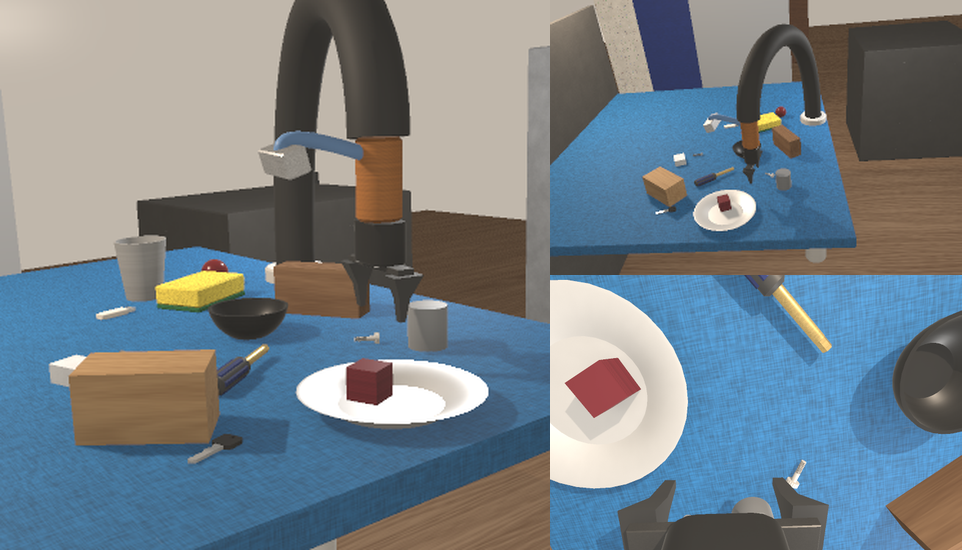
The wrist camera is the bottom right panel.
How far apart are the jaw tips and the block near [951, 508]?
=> 198 mm
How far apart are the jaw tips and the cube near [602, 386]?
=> 105 mm
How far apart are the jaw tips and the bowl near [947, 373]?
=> 206 mm
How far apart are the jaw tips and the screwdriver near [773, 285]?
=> 137 mm
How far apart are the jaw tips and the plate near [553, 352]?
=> 160 mm
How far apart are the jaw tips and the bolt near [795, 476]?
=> 82 mm
